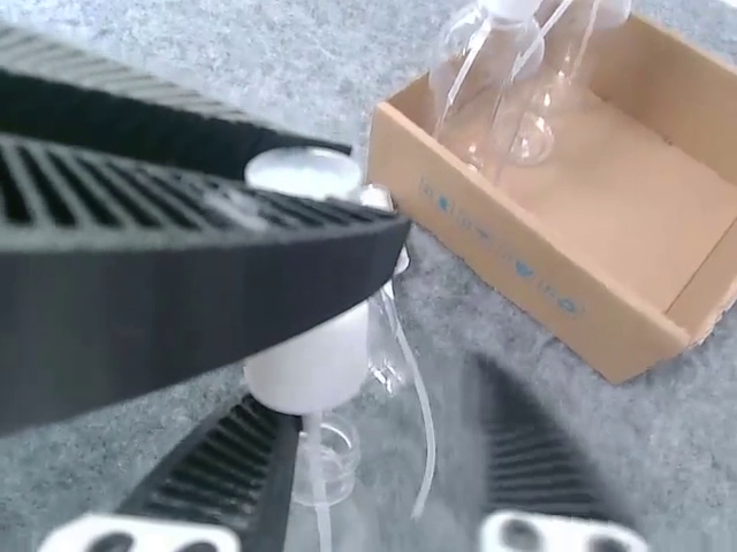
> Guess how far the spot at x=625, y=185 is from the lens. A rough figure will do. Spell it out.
twenty-nine centimetres
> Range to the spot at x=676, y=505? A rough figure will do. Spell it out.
twenty-one centimetres
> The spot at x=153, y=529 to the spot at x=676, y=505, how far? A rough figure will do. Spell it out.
twenty-one centimetres
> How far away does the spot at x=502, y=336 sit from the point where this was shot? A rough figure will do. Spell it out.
twenty-three centimetres
